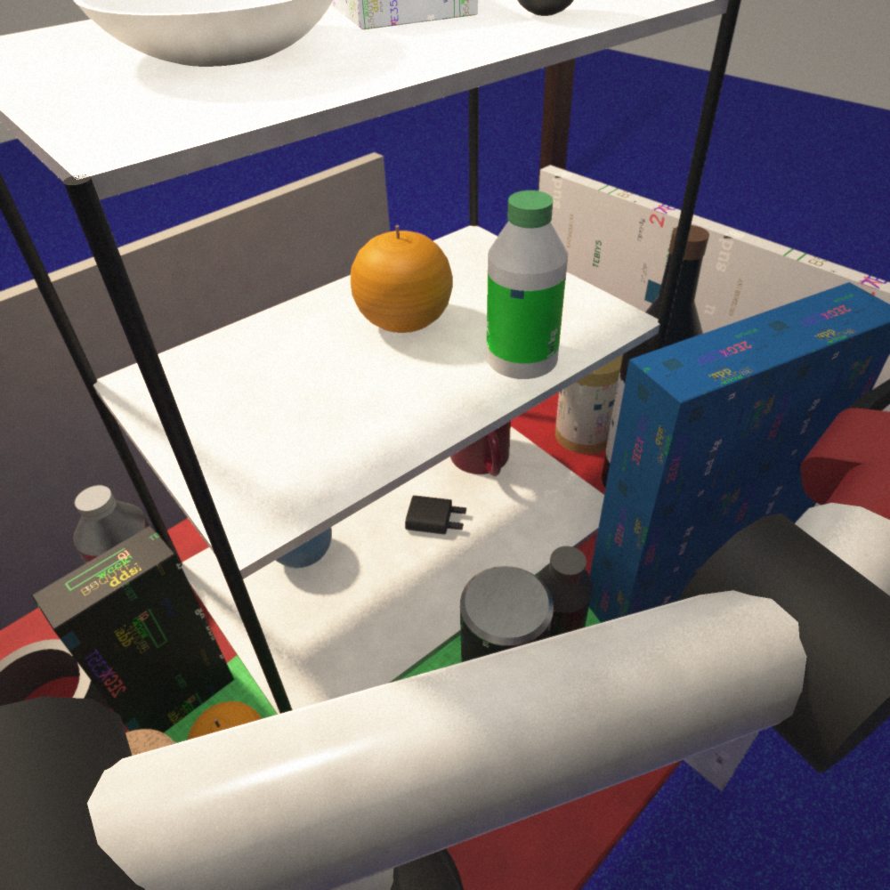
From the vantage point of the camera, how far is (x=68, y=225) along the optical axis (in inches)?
127.73

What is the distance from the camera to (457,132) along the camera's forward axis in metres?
3.96

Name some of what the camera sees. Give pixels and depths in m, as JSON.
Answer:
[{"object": "box", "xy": [725, 438], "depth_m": 0.503}, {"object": "bottle", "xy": [526, 289], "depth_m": 0.489}]

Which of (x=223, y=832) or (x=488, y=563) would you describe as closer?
(x=223, y=832)

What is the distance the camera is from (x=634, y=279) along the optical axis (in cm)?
90.9

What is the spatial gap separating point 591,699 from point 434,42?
335 mm

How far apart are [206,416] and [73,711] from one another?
11.29 inches

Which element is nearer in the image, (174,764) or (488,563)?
(174,764)

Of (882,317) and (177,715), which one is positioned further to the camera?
(177,715)

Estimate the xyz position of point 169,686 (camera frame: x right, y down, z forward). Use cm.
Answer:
(-22.5, 19.7, 57.6)

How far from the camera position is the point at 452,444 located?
1.615 ft

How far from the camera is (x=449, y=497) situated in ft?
2.54

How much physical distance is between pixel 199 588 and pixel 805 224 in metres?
3.15

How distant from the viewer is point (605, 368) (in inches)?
29.64

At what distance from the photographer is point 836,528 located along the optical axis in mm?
371

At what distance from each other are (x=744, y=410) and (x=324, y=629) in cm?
41.2

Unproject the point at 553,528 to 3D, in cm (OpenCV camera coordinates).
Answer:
(11.3, 8.7, 74.0)

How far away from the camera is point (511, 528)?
0.74m
